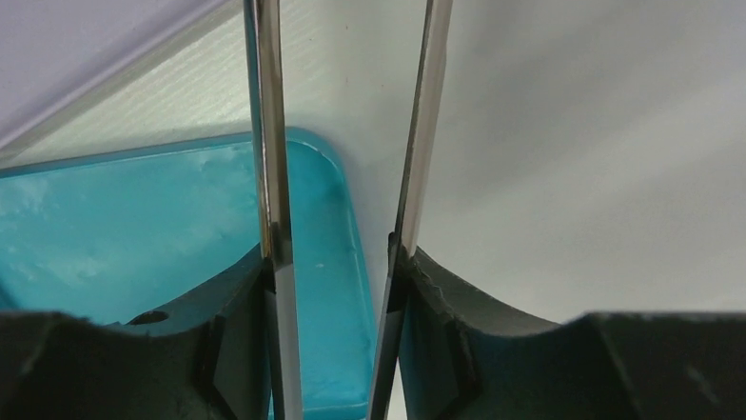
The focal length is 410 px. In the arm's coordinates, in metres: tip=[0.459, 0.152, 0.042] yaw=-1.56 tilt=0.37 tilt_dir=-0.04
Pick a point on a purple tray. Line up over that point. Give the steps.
Purple tray: at (49, 25)
Going straight down, the gripper lands at: (335, 198)
Gap right in the image ≈ -0.097 m
Gap up in the image ≈ 0.069 m
Image right, in the arm's axes = (cos(yaw), sin(yaw)) = (cos(-1.56), sin(-1.56)) = (0.011, -1.000)
Image up, in the arm's axes = (-sin(yaw), cos(yaw)) = (1.000, 0.011)
Move = gap right · image right + gap up · image up = -0.097 · (0.011, -1.000) + 0.069 · (1.000, 0.011) = (0.068, 0.098) m
New position = tip + move = (0.459, 0.152) + (0.068, 0.098) = (0.527, 0.250) m
Length of the move = √(0.068² + 0.098²) = 0.119 m
Lined up before the move (within 0.02 m)? 0.119 ≥ 0.02, so no
